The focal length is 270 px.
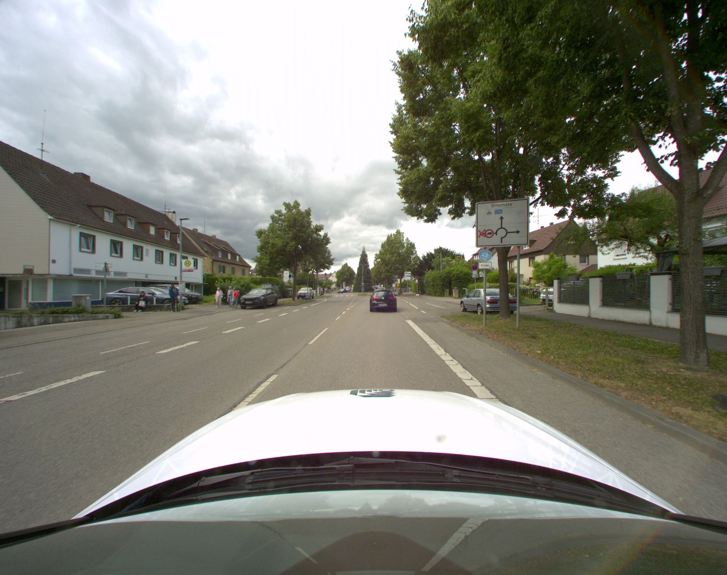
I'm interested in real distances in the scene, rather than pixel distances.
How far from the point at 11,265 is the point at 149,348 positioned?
66.0ft

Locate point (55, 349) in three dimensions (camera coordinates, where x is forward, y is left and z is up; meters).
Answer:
(7.36, 8.46, -1.71)

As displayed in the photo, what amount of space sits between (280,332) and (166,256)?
94.9 ft

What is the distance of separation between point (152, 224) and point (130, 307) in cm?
1611

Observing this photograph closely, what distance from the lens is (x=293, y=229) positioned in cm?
2837

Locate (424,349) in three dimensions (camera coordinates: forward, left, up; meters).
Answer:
(6.69, -1.37, -1.54)

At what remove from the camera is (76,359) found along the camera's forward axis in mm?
6284

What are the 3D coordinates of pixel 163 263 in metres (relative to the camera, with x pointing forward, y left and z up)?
(29.82, 22.44, 2.45)

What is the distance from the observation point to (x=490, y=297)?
13078 millimetres

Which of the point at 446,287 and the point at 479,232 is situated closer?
the point at 479,232

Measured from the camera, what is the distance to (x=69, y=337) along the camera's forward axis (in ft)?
30.3

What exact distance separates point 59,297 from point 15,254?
3.66 metres

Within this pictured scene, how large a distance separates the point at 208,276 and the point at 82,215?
69.1 feet

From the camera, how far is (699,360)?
4.19 meters

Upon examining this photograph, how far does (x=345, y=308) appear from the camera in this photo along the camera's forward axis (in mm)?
19925

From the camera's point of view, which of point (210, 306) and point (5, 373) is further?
point (210, 306)

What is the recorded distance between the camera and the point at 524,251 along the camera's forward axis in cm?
4103

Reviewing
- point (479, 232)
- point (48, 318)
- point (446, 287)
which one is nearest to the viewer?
point (479, 232)

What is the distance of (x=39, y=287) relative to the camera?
17488mm

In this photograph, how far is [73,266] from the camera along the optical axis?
1941cm

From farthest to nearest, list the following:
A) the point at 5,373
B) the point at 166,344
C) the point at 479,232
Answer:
the point at 479,232, the point at 166,344, the point at 5,373

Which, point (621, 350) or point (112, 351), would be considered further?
point (112, 351)

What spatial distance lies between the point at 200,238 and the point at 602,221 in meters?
56.8
